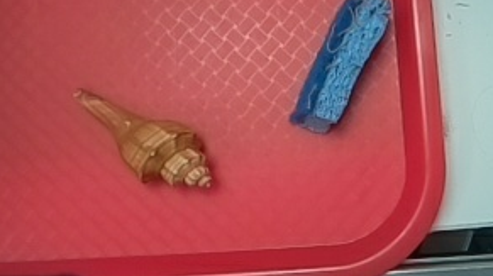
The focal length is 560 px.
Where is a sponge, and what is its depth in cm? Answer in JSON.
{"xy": [344, 55], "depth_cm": 29.7}
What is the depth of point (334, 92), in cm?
29.6
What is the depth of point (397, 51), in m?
0.308
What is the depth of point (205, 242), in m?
0.301
